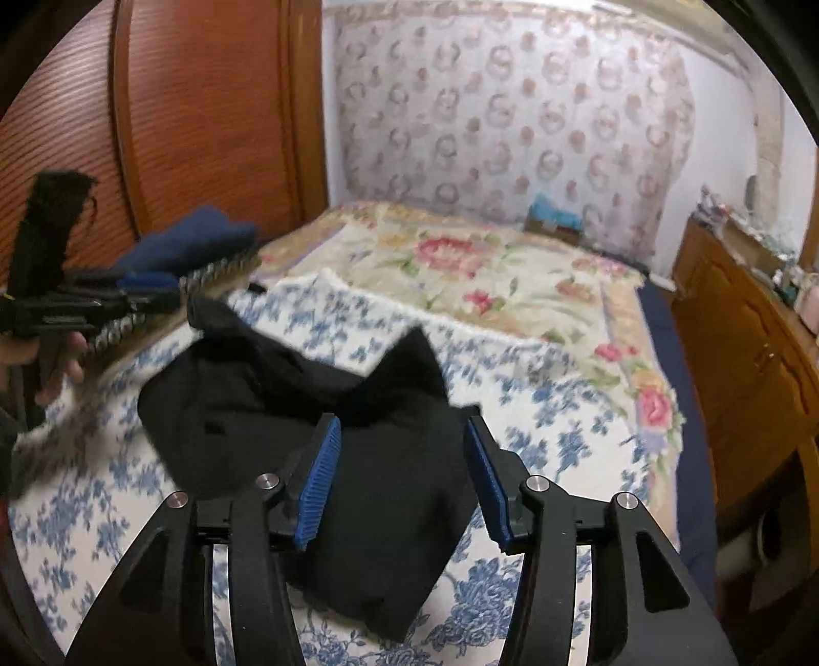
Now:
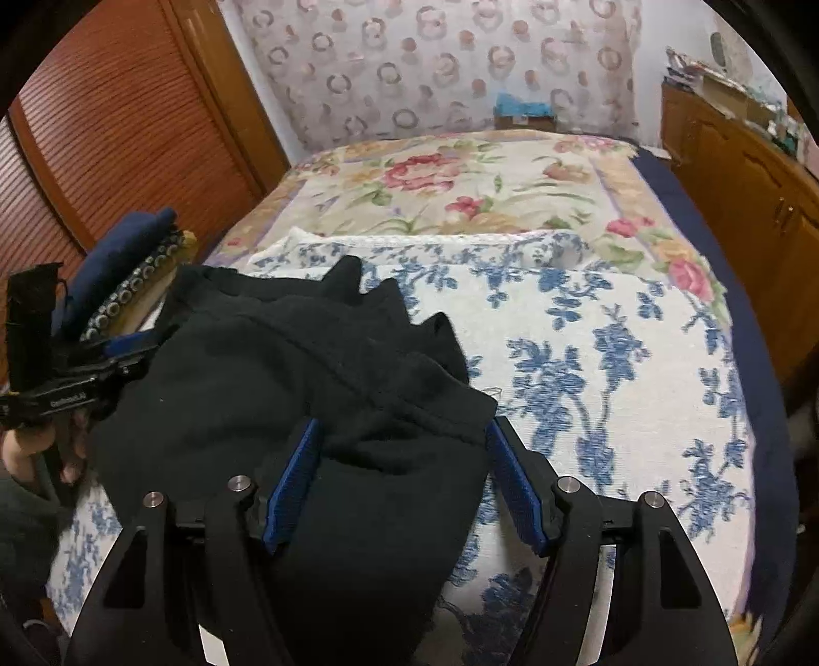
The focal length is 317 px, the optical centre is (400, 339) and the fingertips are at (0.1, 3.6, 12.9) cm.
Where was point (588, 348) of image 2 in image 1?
[554, 443]
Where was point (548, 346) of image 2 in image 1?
[529, 436]
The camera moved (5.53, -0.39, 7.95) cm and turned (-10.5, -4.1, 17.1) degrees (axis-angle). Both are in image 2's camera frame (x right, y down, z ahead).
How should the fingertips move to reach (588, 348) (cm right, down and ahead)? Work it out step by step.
In image 1: (554, 443)
Lens distortion: too large to triangulate
Depth by eye ≈ 13.1 cm
Right of the camera ≈ 8.9 cm
Down from the camera ≈ 0.4 cm
Offset = (right, down, depth) − fingertips = (8.9, 0.4, 13.1) − (0.1, 3.6, 12.9) = (8.8, -3.2, 0.2) cm
Is that point where the fingertips would close? no
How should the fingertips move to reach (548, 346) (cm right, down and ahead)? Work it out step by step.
In image 1: (529, 436)
Lens distortion: too large to triangulate
Depth by eye ≈ 13.8 cm
Right of the camera ≈ 7.0 cm
Down from the camera ≈ 0.3 cm
Offset = (right, down, depth) − fingertips = (7.0, 0.3, 13.8) − (0.1, 3.6, 12.9) = (6.9, -3.3, 0.9) cm
Is that point where the fingertips would close? no
